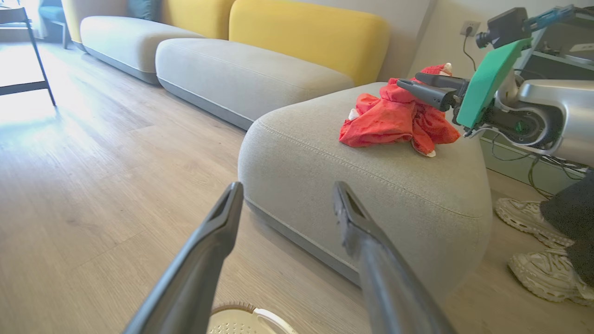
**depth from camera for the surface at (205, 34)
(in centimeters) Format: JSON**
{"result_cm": 174.9}

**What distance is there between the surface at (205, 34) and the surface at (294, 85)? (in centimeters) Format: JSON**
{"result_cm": 127.4}

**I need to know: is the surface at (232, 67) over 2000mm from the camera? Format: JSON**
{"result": false}

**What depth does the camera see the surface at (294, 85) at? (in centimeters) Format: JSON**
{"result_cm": 91.9}

